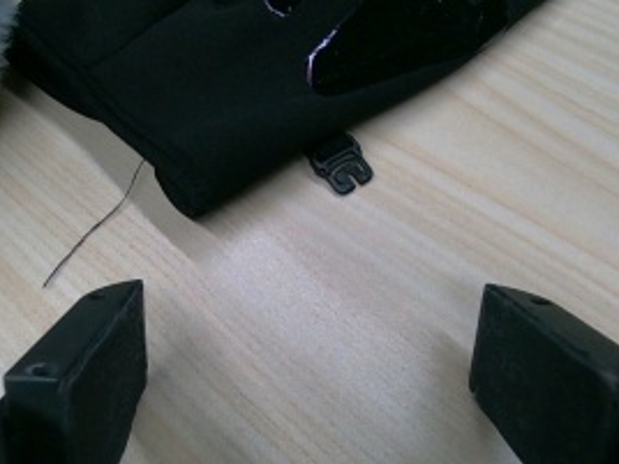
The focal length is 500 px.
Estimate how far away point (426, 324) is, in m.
0.111
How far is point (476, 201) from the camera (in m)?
0.126
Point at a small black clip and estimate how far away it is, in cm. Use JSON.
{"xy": [342, 158], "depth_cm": 12.9}
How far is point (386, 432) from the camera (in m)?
0.101
